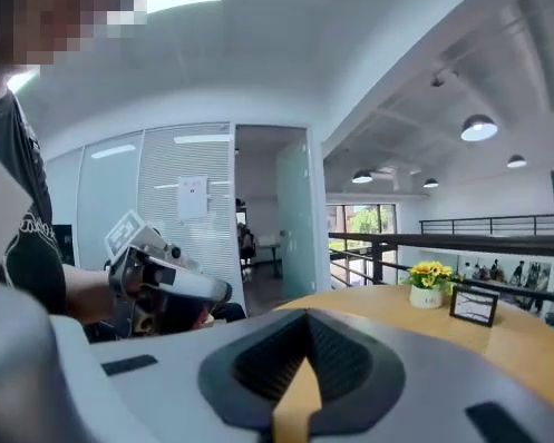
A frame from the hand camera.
the surface at x=195, y=128 depth (from camera): 1.66 m.
which farther the surface at x=270, y=90 or the surface at x=412, y=119: The surface at x=412, y=119.
the surface at x=213, y=247 depth from viewpoint: 1.64 m.
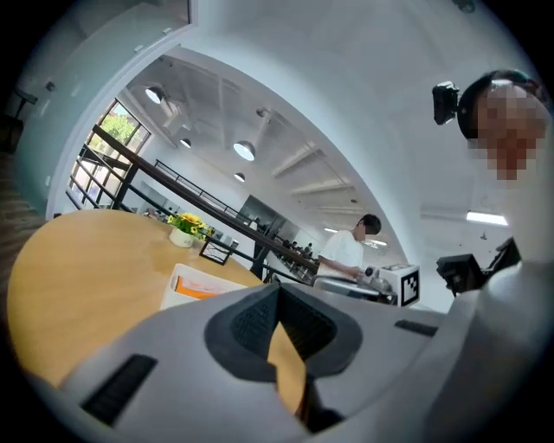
the surface at x=248, y=232 depth (from camera): 0.98 m.
which farther the surface at x=376, y=161 or the surface at x=242, y=152: The surface at x=242, y=152.
the surface at x=366, y=154 depth from viewpoint: 1.28 m.
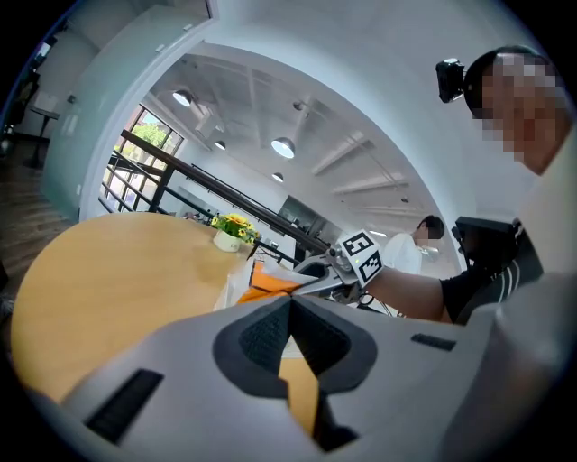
the surface at x=326, y=278 depth (from camera): 0.24 m.
which farther the surface at x=270, y=208 or the surface at x=272, y=157: The surface at x=270, y=208.
the surface at x=332, y=272 depth from viewpoint: 0.25 m.
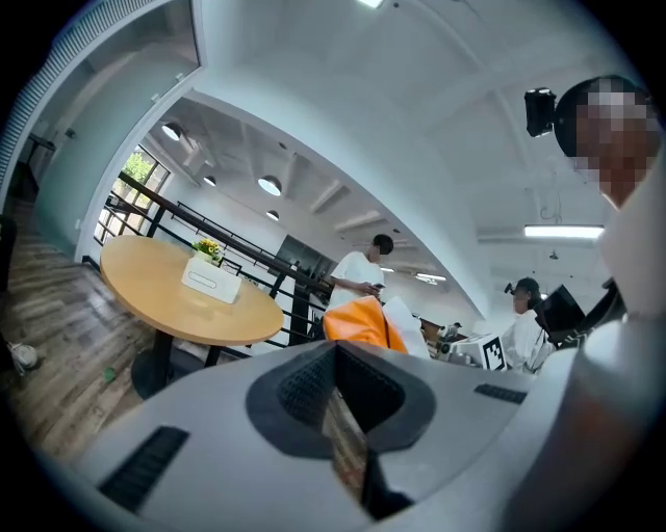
the surface at x=330, y=129 depth (from camera): 1.33 m.
which farther the surface at x=200, y=260 or the surface at x=329, y=138: The surface at x=329, y=138.
the surface at x=335, y=148 depth from viewpoint: 1.35 m.
